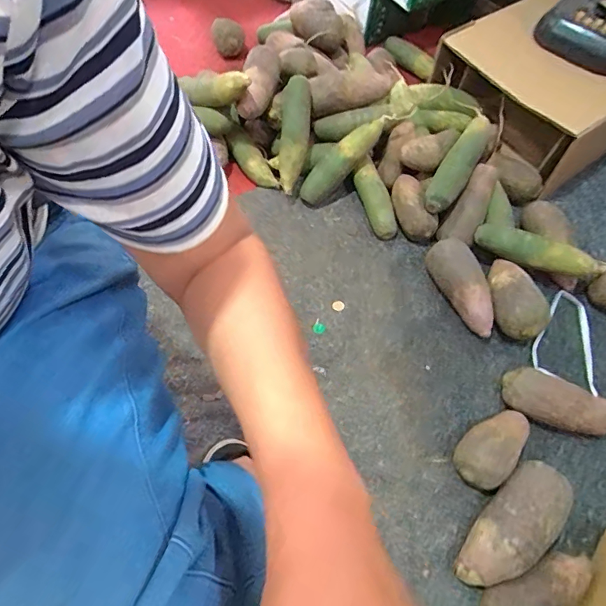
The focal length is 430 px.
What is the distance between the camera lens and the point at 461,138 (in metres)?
0.786

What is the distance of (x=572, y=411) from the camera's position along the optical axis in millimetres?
613

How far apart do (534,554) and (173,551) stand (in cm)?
51.5

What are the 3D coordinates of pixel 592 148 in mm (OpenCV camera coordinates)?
(584, -311, 868)

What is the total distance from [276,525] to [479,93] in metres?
0.923

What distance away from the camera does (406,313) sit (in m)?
0.747

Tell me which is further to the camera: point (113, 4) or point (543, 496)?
point (543, 496)

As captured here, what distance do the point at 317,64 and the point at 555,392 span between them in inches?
28.65

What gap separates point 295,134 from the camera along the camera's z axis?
2.578 feet

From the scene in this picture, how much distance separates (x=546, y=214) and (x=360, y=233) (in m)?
0.348

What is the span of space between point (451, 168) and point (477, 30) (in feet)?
1.069

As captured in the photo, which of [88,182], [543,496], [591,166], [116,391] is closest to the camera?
[88,182]

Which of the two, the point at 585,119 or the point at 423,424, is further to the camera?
the point at 585,119

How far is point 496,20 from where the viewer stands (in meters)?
0.853

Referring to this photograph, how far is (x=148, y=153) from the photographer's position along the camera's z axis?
0.679 ft

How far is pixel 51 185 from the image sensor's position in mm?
219

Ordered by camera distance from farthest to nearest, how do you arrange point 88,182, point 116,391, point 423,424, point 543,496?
1. point 423,424
2. point 543,496
3. point 116,391
4. point 88,182

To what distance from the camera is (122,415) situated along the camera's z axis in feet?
0.797

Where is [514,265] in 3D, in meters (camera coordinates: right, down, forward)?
(0.359, -0.064, 0.732)

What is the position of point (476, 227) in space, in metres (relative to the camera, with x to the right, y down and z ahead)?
(0.310, -0.136, 0.771)

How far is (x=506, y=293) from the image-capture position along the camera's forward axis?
703 millimetres

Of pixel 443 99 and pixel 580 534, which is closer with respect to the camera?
pixel 580 534

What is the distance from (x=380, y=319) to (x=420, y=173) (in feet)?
0.955
